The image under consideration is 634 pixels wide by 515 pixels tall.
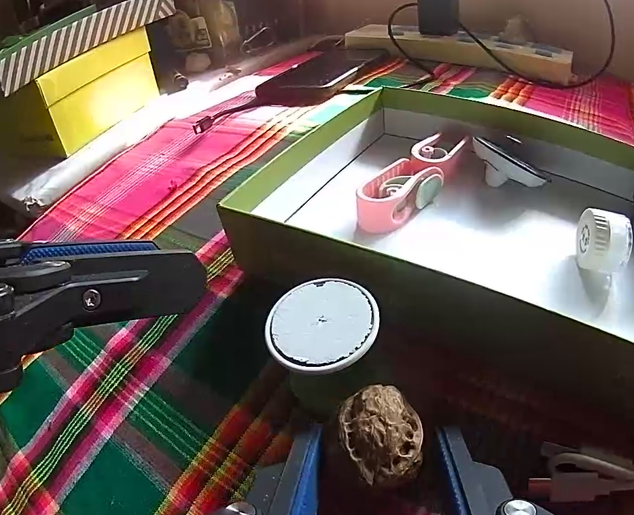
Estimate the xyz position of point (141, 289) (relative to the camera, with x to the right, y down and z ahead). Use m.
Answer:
(-0.048, 0.007, 0.106)

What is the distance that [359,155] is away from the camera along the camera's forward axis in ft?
0.812

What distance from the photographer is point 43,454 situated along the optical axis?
0.437 ft

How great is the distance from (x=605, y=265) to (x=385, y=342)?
0.320 feet

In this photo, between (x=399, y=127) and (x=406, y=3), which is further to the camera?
(x=406, y=3)

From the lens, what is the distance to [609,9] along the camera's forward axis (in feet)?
0.938

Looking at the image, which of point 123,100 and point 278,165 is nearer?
point 278,165

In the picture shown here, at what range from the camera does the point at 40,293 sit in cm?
7.9

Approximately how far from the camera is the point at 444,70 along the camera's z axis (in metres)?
0.383

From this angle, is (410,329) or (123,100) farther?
(123,100)

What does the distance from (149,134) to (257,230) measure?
0.263 m

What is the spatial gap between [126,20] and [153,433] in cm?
43.3

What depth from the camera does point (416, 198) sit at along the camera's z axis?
0.633 feet

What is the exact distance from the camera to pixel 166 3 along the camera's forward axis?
1.327 feet

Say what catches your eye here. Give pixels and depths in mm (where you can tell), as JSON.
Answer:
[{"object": "white lid", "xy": [323, 324], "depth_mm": 118}, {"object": "wrinkled brown walnut", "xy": [377, 416], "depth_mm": 100}, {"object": "coiled beige cable", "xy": [622, 477]}]

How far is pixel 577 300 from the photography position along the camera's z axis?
0.477 feet

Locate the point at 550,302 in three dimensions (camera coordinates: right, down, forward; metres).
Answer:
(0.092, 0.015, 0.148)

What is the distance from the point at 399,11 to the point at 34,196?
50.0 centimetres
